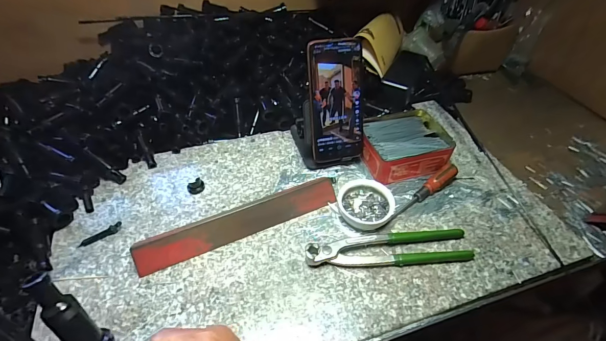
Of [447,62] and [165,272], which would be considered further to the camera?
[447,62]

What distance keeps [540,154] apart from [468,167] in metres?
0.185

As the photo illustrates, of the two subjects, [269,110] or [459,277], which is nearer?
[459,277]

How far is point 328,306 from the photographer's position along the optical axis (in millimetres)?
361

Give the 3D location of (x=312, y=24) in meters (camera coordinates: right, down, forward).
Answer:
(0.019, -0.296, 0.670)

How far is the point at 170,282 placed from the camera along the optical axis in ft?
1.240

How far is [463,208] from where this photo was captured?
0.463 metres

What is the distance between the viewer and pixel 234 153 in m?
0.534

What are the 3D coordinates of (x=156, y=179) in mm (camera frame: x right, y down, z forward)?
(-218, 14, 490)

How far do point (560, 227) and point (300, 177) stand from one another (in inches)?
14.05

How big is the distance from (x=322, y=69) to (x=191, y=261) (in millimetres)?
298

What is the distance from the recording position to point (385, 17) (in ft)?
2.256

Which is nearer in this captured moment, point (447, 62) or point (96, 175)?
point (96, 175)

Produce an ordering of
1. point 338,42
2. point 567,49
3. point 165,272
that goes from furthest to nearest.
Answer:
point 567,49 > point 338,42 > point 165,272

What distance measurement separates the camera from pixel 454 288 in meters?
0.378

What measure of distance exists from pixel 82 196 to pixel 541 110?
33.53 inches

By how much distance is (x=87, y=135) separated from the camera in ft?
1.564

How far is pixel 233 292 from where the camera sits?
0.371 metres

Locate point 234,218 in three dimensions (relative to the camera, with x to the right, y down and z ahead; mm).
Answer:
(-87, 61, 418)

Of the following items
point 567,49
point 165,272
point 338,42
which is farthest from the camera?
point 567,49

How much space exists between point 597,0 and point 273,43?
0.641 m

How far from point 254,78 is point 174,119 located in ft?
0.505

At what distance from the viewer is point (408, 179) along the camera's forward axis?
499mm
